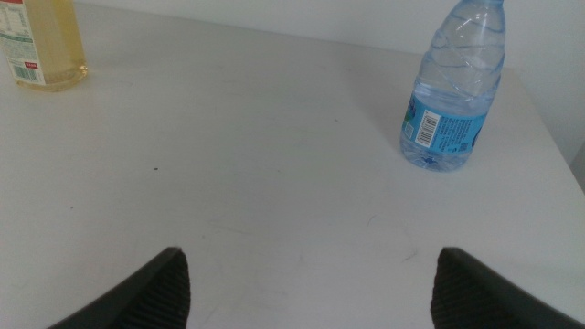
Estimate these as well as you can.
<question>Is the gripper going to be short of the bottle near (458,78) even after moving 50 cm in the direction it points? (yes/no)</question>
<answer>No</answer>
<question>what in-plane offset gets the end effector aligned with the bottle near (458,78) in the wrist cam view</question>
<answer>Right: 12.2 cm, up: 2.1 cm</answer>
